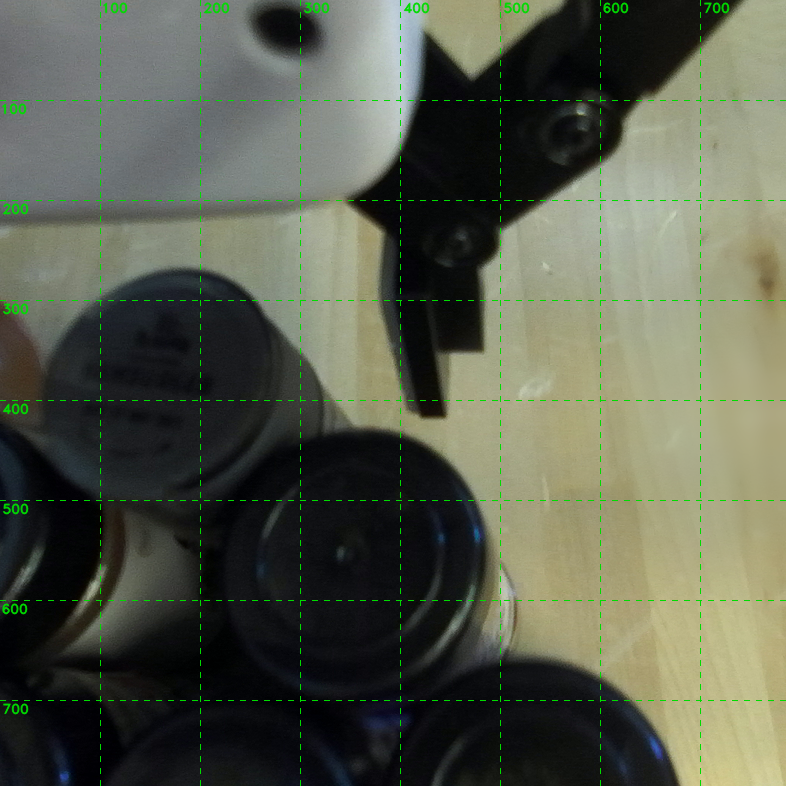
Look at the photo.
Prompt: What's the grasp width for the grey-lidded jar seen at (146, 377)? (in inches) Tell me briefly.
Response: Around 1.6 in, I'd say.

